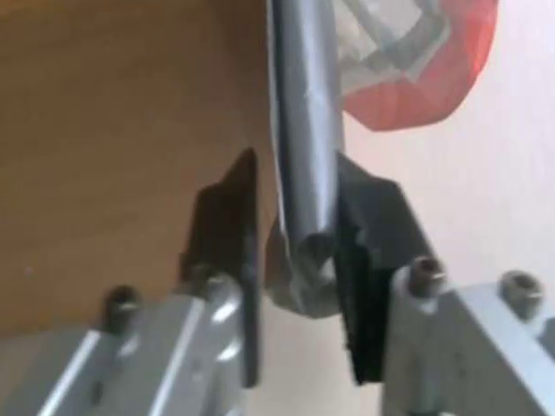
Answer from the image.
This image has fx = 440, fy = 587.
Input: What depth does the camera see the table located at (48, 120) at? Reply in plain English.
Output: The camera sees the table located at (48, 120) at a depth of 13.0 cm.
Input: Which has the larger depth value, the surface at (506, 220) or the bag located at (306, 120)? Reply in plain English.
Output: Of the two, the surface at (506, 220) and the bag located at (306, 120), the farther is the surface at (506, 220).
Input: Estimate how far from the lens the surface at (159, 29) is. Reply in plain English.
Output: From where the picture was taken, the surface at (159, 29) is about 11.1 cm away.
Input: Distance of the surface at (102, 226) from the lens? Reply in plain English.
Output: From the viewpoint of this photo, the surface at (102, 226) is 21.0 cm away.
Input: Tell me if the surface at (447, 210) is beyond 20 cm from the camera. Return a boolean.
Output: true
